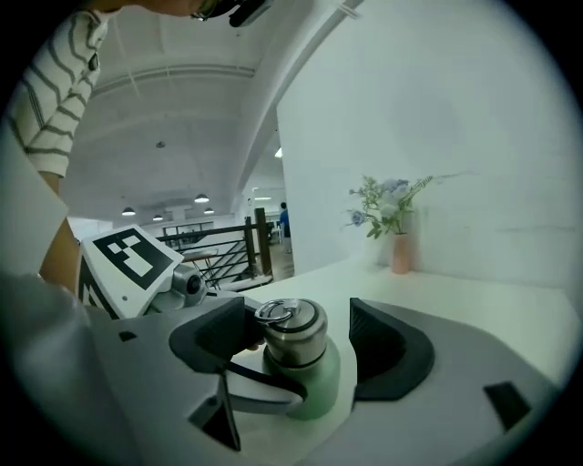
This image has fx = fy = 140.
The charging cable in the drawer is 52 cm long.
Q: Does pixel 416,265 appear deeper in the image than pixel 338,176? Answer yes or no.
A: no
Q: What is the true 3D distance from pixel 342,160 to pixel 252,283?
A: About 204.1 cm, straight-line.
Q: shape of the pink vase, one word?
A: cylindrical
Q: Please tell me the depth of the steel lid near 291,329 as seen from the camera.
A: Depth: 7.4 cm.
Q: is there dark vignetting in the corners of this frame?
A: yes, black corners
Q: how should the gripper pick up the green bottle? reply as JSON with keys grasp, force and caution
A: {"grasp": "close both jaws around the sides of the body", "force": "moderate", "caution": "keep it upright and don't lift by the ring on top"}
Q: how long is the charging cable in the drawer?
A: The charging cable is 52 cm long.
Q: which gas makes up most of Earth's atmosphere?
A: Nitrogen makes up most of Earth's atmosphere, at about 78%.
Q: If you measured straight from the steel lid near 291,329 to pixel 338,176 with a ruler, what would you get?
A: Around 67.1 cm, point to point.
